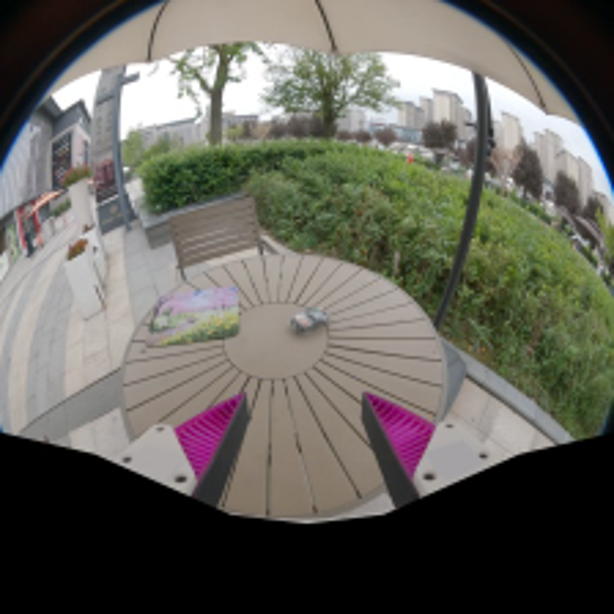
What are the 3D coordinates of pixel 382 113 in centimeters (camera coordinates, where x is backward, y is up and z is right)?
(-456.5, 513.1, 200.1)

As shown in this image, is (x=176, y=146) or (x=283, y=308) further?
(x=176, y=146)

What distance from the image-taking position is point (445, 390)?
17.30 inches

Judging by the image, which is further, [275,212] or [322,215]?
[275,212]

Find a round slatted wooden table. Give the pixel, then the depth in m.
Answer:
[330,385], 0.470 m

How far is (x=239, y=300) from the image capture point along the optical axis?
2.242 feet

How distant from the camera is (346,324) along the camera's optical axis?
609mm

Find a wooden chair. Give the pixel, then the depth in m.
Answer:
[220, 228], 1.226 m

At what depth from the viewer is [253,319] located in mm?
619

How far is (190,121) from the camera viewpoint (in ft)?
11.695

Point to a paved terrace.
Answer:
(56, 316)

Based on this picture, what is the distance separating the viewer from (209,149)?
2.860 m

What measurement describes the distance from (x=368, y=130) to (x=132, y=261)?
6.259m

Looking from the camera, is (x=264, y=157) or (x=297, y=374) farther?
(x=264, y=157)

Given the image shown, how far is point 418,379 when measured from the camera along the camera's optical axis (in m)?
0.471

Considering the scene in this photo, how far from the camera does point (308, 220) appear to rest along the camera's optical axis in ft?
8.659

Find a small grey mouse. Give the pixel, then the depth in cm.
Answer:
[311,319], 58.5 cm

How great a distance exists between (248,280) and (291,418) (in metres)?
0.478

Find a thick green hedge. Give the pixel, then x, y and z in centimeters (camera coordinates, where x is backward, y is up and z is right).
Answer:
[439,234], at (-154.4, 53.7, 99.3)

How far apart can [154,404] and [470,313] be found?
182.5 cm

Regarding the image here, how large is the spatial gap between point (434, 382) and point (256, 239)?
46.90 inches

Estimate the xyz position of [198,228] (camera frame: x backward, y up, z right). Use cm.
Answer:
(-116.8, 42.1, -59.3)
